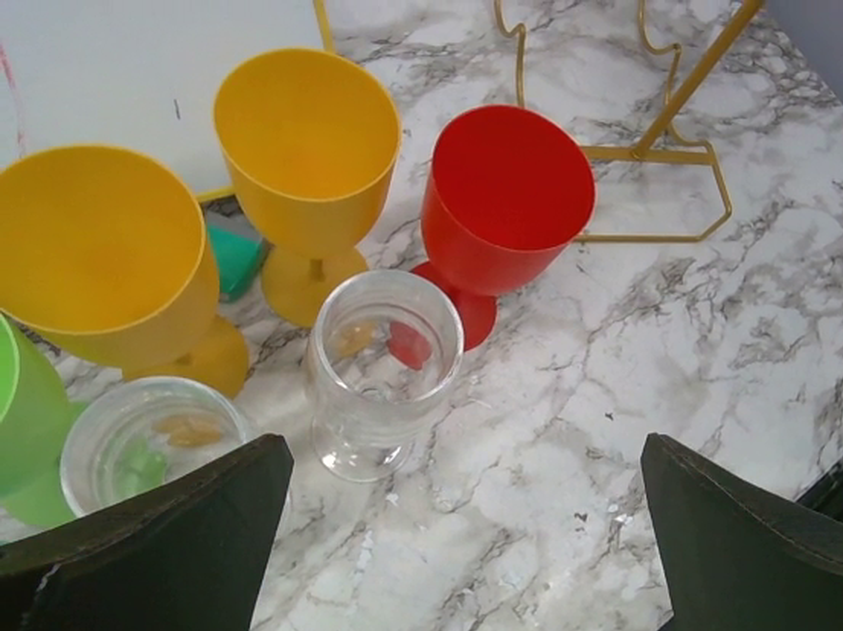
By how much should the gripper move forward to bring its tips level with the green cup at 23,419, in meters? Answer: roughly 0.045 m
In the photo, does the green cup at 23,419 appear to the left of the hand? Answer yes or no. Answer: yes
